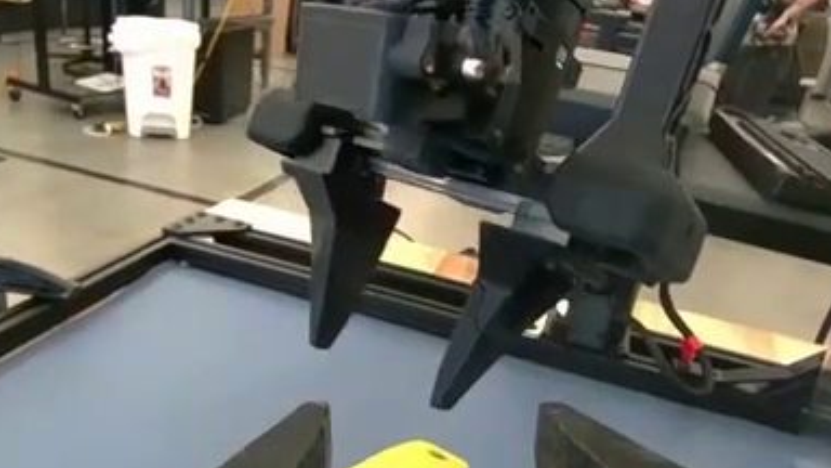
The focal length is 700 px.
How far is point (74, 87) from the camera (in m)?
4.193
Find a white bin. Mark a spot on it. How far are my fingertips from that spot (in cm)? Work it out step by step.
Where the fingertips would meet: at (437, 432), depth: about 11.0 cm
White bin: at (156, 44), depth: about 365.4 cm
Ahead = object depth - fingertip depth = 365.4 - 11.0 = 354.4 cm
Right of the fingertips: about -113.7 cm
Down from the fingertips: about -140.5 cm
Distance = sqrt(ahead^2 + right^2 + down^2) = sqrt(354.4^2 + (-113.7)^2 + (-140.5)^2) = 397.8 cm
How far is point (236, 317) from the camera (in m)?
0.544
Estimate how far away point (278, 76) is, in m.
5.319
